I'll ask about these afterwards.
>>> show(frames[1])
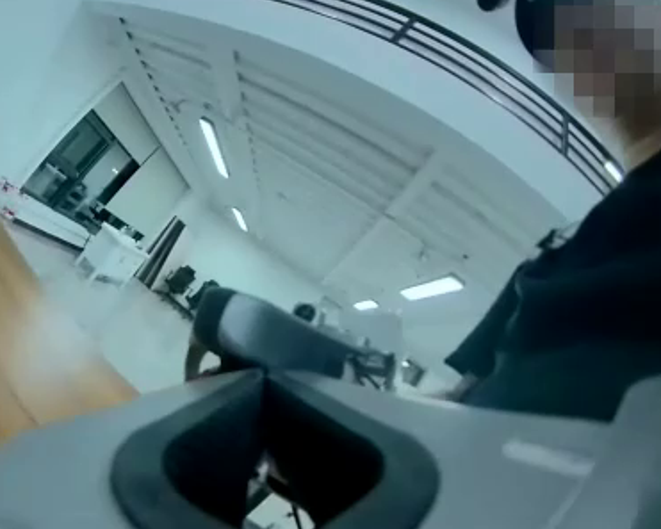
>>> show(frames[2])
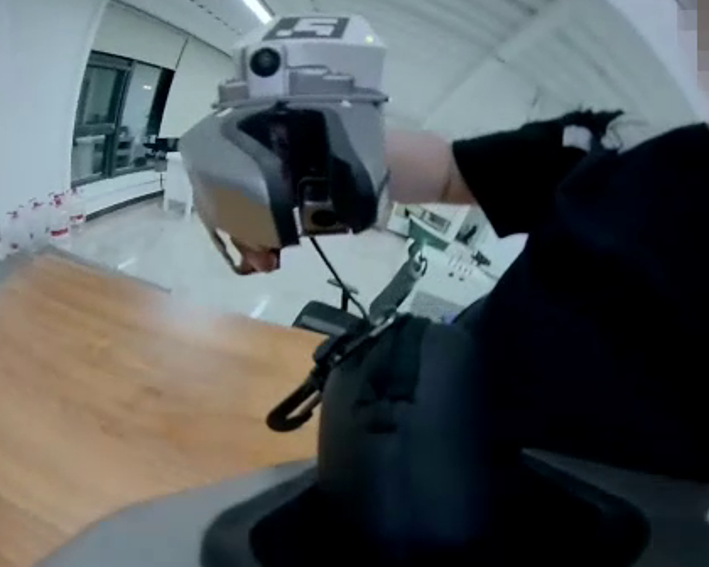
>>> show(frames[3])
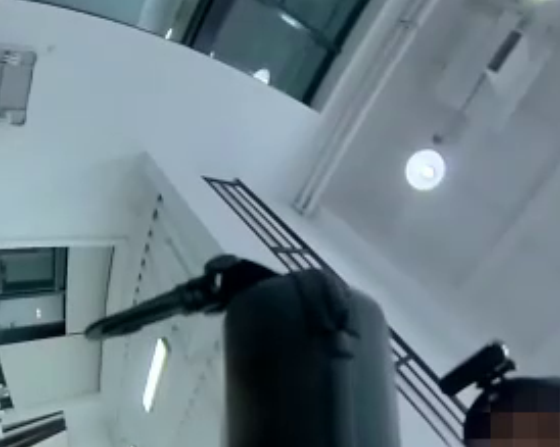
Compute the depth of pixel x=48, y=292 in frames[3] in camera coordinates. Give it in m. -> 3.45 meters
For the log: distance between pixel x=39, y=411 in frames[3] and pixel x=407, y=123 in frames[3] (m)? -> 6.74 meters
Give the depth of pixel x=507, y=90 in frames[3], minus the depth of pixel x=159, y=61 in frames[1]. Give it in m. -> 1.01 meters
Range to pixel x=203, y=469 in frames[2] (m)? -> 0.30 meters
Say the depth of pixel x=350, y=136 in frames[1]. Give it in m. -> 2.00 meters
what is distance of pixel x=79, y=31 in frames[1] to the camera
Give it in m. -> 1.35 meters
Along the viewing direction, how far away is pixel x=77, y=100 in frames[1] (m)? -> 1.83 meters
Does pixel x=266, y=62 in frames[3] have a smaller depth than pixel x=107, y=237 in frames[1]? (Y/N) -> N
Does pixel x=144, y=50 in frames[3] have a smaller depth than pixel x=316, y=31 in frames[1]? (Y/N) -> N
